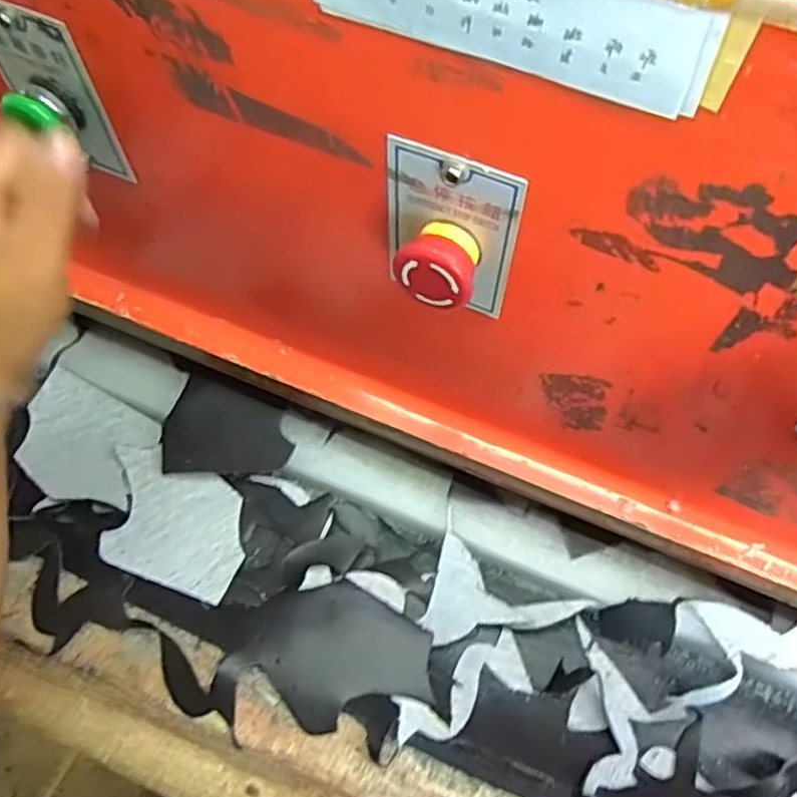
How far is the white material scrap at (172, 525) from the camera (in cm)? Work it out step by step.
Endpoints: (103, 534), (230, 584)
True span ≈ 10.4 cm
Span in the image = √((230 − 103)² + (584 − 534)²) = 136 px
Focal length ≈ 700 px
Distance = focal length × true span ÷ span in the image = 700 × 10.4 ÷ 136 = 53.5 cm
